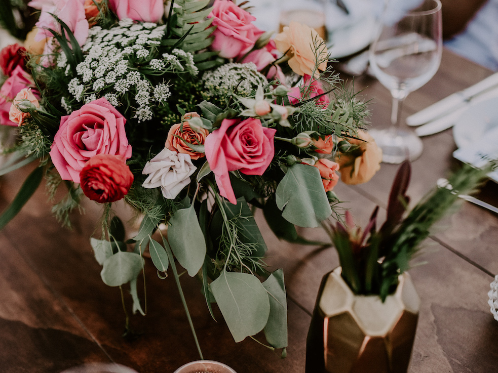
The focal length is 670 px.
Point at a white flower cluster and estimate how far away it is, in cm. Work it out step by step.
Pixel: (125, 66)
Edge pixels: (58, 68), (193, 61)
Span in pixels = sqrt((193 - 58)**2 + (68 - 61)**2) = 135 px
True span ~ 10.7 cm
Depth = focal length * true span / span in pixels = 670 * 10.7 / 135 = 53.1 cm
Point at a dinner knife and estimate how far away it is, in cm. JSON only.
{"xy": [461, 110], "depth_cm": 80.4}
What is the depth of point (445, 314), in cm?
59.3
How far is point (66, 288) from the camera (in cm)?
64.6
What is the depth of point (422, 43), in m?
0.722
